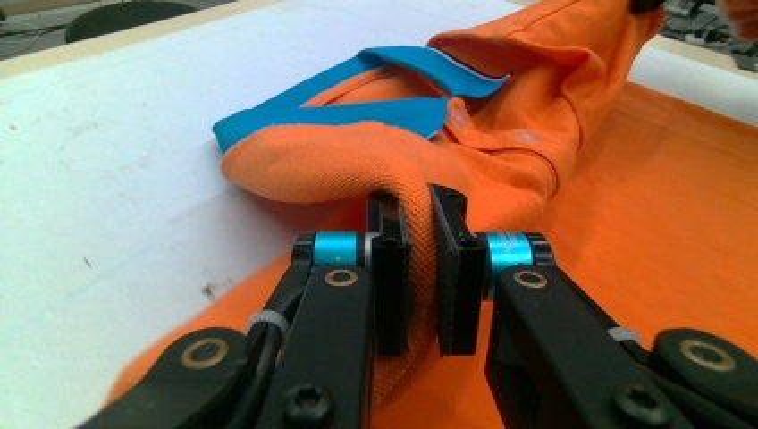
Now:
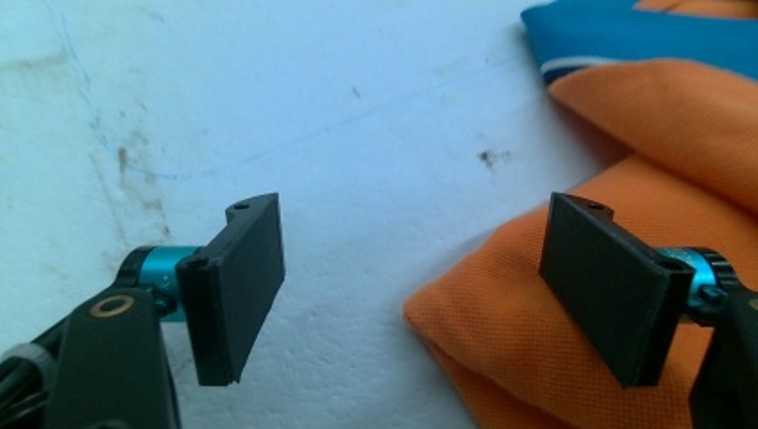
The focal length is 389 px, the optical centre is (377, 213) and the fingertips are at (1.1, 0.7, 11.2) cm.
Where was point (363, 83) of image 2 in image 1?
[97, 251]
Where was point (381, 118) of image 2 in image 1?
[110, 281]
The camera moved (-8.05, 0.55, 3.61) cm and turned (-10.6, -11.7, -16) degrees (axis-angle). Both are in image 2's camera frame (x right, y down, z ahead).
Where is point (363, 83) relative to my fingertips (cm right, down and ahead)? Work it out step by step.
Match in image 1: (97, 251)
Lens distortion: small
Without the rotation = (97, 251) rotated by (10.6, 11.7, 16) degrees = (209, 118)
Shift in x = 209 − 363 = -154 px
Pixels from centre = 209 − 377 = -168 px
Depth = (focal length × move right − pixels from centre × move ahead) ÷ shift = (389 × (-8.05) − (-168) × 3.61) ÷ (-154) = (-3131.45 − (-606.48)) ÷ (-154) = -2524.97 ÷ (-154) = 16.4 cm
Right of the camera = (x − centre x) × depth ÷ focal length = (363 − 377) × 16.4 ÷ 389 = -0.6 cm
Down from the camera = (y − centre y) × depth ÷ focal length = (83 − 213) × 16.4 ÷ 389 = -5.5 cm
Offset = (right, down, depth) − fingertips = (-0.6, -5.5, 16.4) − (1.1, 0.7, 11.2) = (-1.7, -6.2, 5.2) cm
Would closing now pinch that exact spot? no
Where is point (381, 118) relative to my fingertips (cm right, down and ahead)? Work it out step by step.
Match in image 1: (110, 281)
Lens distortion: small
Without the rotation = (110, 281) rotated by (10.6, 11.7, 16) degrees = (215, 148)
Shift in x = 215 − 381 = -166 px
Pixels from centre = 215 − 377 = -162 px
Depth = (focal length × move right − pixels from centre × move ahead) ÷ shift = (389 × (-8.05) − (-162) × 3.61) ÷ (-166) = (-3131.45 − (-584.82)) ÷ (-166) = -2546.63 ÷ (-166) = 15.3 cm
Right of the camera = (x − centre x) × depth ÷ focal length = (381 − 377) × 15.3 ÷ 389 = 0.2 cm
Down from the camera = (y − centre y) × depth ÷ focal length = (118 − 213) × 15.3 ÷ 389 = -3.7 cm
Offset = (right, down, depth) − fingertips = (0.2, -3.7, 15.3) − (1.1, 0.7, 11.2) = (-0.9, -4.4, 4.1) cm
Would closing now pinch that exact spot? no
